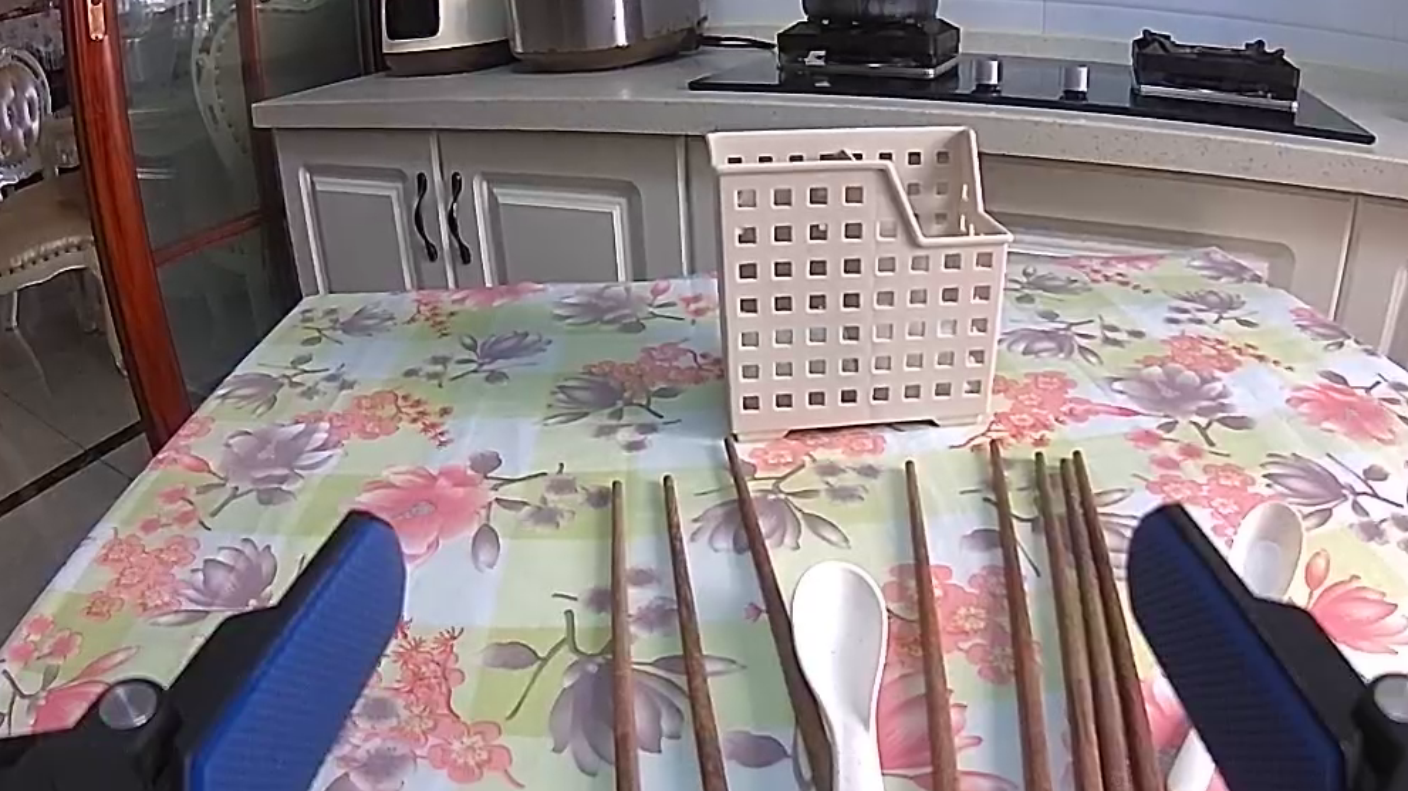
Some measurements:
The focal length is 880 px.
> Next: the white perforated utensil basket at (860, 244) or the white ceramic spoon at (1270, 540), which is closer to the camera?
the white ceramic spoon
